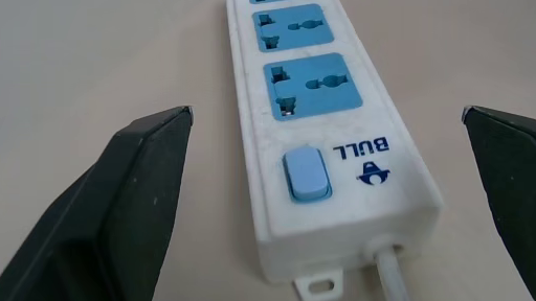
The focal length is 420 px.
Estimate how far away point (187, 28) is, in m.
0.260
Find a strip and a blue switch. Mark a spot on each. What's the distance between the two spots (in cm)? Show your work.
Strip: pixel (309, 100), depth ≈ 14.8 cm
Blue switch: pixel (307, 175), depth ≈ 12.0 cm
Offset in the image plane ≈ 2.1 cm
Depth offset = 14.8 - 12.0 = 2.8 cm
Straight-line distance = √(offset in the image plane² + depth offset²) = √(2.1² + 2.8²) = 3.5 cm
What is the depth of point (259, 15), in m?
0.194
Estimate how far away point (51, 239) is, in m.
0.059
